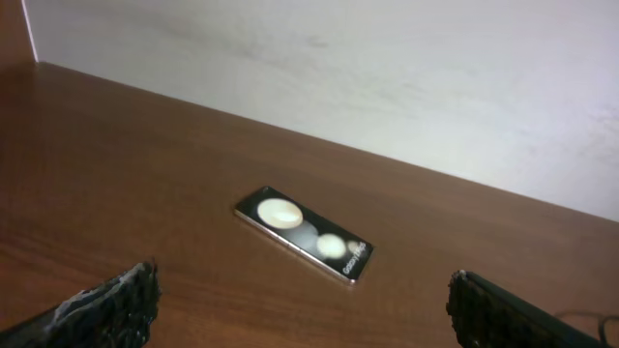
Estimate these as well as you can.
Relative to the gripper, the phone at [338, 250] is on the right.
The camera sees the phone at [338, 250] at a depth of 357 mm.
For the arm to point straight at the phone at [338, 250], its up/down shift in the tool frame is 162 mm down.
